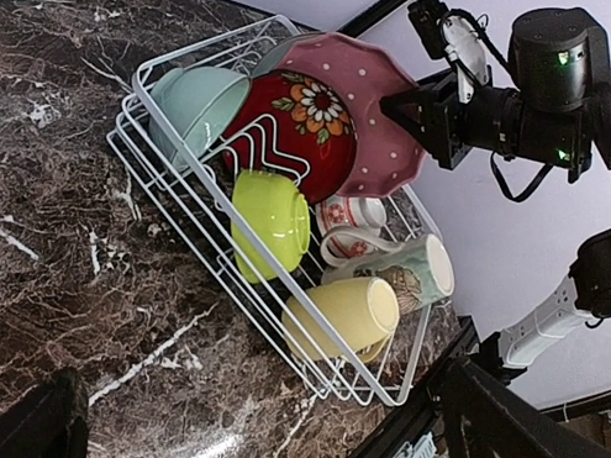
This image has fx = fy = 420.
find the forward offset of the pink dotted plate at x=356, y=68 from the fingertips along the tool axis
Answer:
364 mm
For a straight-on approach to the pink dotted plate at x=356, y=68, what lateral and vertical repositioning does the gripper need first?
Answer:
98 mm to the right, then 10 mm up
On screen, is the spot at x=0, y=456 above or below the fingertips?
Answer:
below
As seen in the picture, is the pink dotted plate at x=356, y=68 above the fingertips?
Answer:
yes
